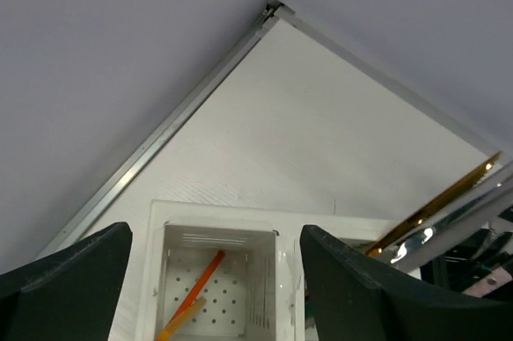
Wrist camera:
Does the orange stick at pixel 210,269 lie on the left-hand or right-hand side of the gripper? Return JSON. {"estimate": "left"}
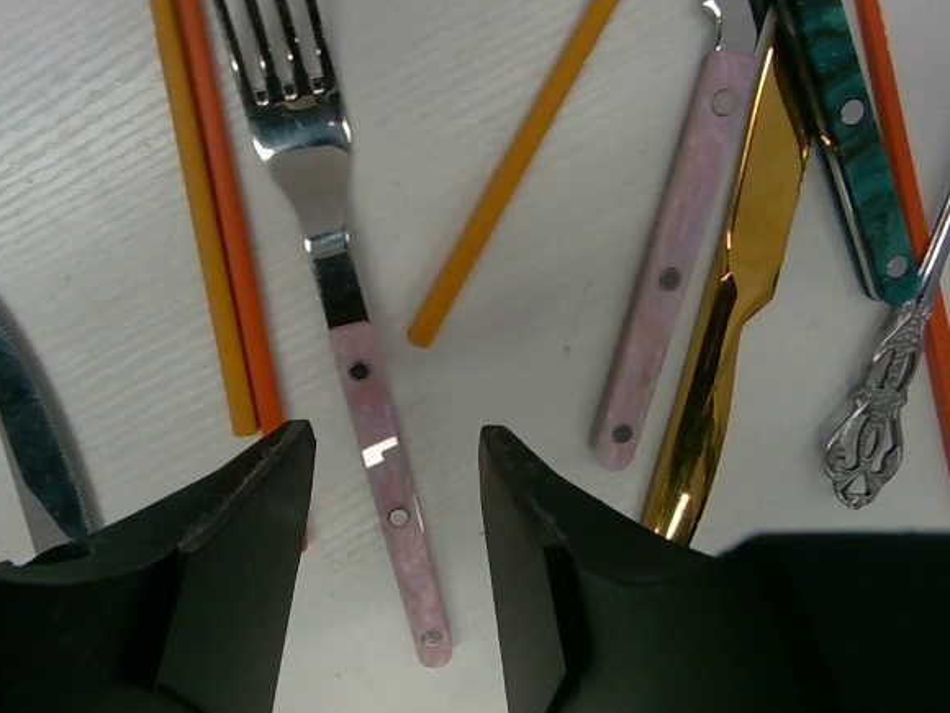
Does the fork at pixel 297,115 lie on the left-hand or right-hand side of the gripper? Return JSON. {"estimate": "left"}
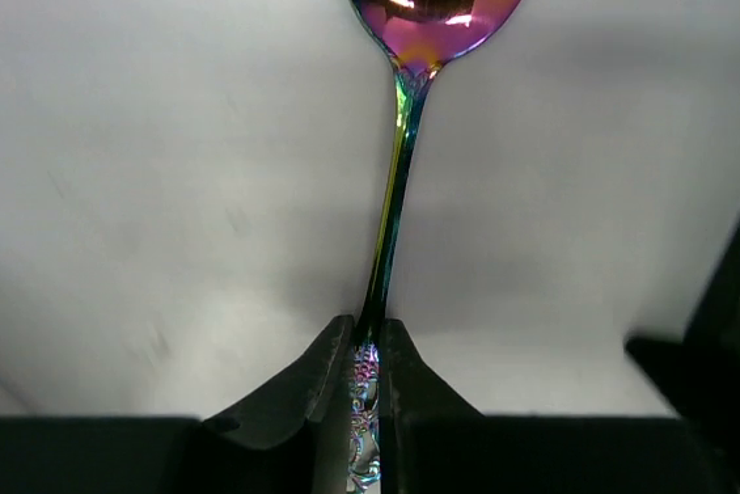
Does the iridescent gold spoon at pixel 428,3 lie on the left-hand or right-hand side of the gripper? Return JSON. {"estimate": "right"}
